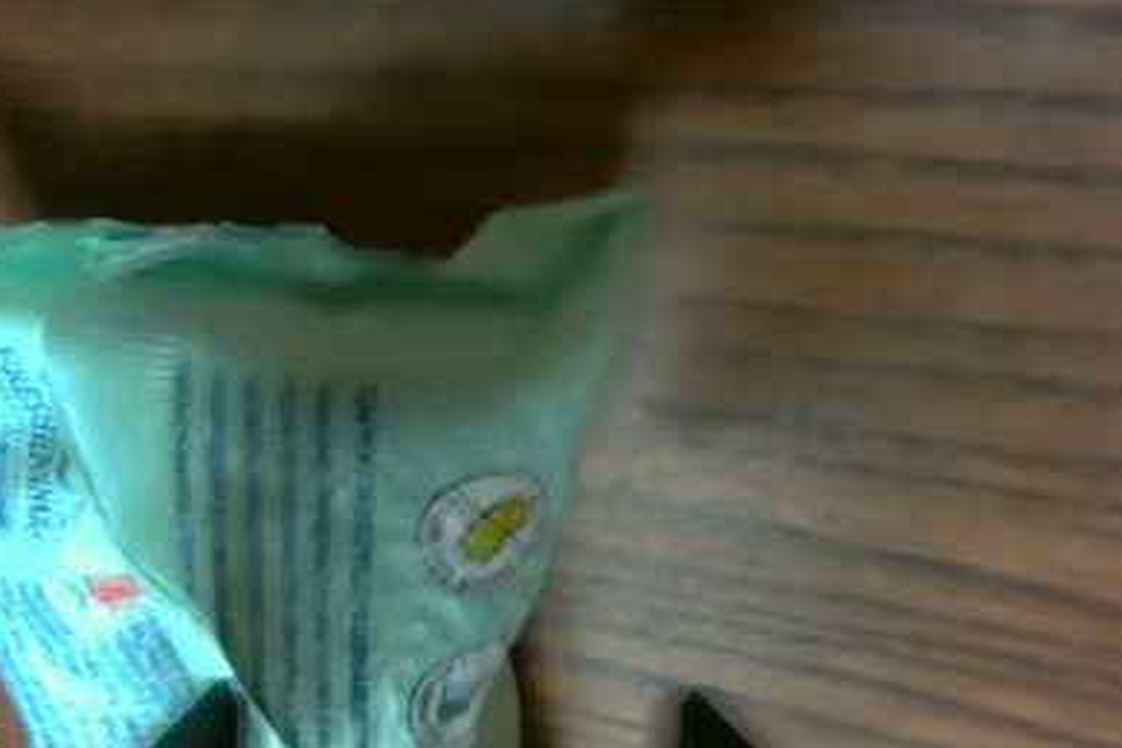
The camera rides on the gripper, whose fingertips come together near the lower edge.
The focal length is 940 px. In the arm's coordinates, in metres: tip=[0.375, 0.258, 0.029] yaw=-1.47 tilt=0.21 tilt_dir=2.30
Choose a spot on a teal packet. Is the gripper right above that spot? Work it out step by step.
Teal packet: pixel (239, 421)
Going straight down, the gripper lands at: (482, 732)
Offset right in the picture ≈ -0.019 m
Offset up in the picture ≈ 0.037 m
Picture right, in the arm's axes = (cos(yaw), sin(yaw)) = (cos(-1.47), sin(-1.47)) = (0.101, -0.995)
Picture up, in the arm's axes = (-sin(yaw), cos(yaw)) = (0.995, 0.101)
Move = offset right * picture right + offset up * picture up = -0.019 * (0.101, -0.995) + 0.037 * (0.995, 0.101) = (0.035, 0.023) m
Goal = tip + move = (0.375, 0.258) + (0.035, 0.023) = (0.410, 0.281) m
Distance to move = sqrt(0.035^2 + 0.023^2) = 0.042 m
Lined up (within 0.02 m)? 0.042 >= 0.02, so no
